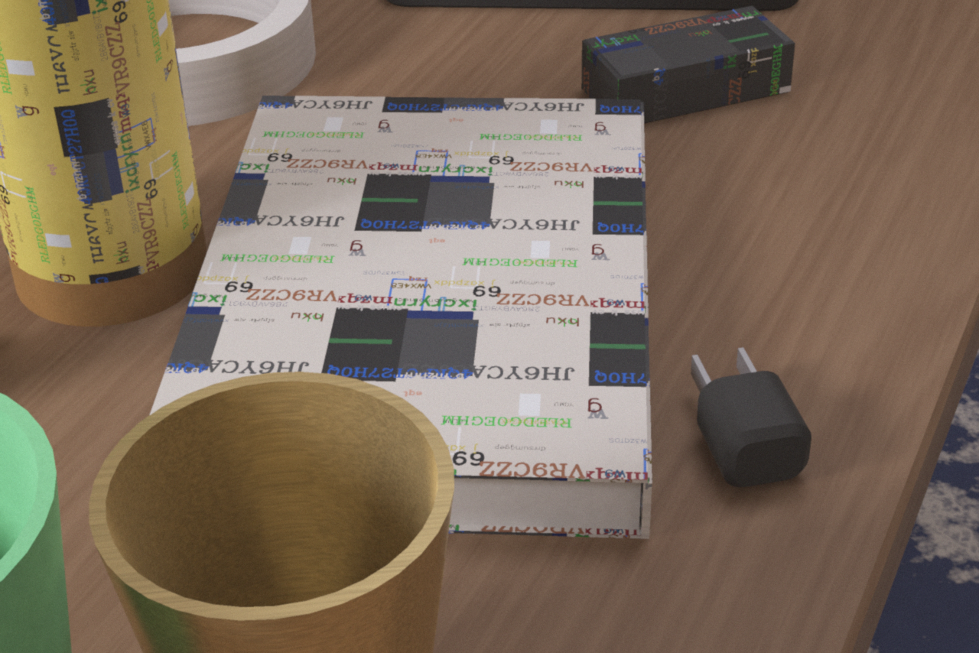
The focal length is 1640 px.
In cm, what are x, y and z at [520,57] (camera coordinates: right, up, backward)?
(1.1, 9.7, -59.4)

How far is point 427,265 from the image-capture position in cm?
45.7

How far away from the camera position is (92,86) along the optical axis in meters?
0.426

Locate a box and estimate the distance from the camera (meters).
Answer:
[691,63], 0.547 meters

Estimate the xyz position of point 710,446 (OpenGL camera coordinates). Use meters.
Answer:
(0.056, -0.030, -0.413)

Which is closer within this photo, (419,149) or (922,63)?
(419,149)

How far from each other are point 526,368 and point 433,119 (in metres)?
0.131

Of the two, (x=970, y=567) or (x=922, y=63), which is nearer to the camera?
(x=922, y=63)

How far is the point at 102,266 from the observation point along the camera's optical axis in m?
0.458

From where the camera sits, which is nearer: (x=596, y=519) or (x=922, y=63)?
(x=596, y=519)

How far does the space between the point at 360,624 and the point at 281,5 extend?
340mm

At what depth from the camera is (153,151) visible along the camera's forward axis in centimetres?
44.8

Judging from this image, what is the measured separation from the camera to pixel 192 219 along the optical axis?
0.475 meters

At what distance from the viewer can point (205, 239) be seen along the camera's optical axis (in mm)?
505

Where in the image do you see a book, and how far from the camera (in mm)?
[451,289], 448 mm

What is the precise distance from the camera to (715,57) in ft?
1.801

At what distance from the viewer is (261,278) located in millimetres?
454

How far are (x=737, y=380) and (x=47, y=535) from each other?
198 millimetres

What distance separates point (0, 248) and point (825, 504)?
26.1 centimetres
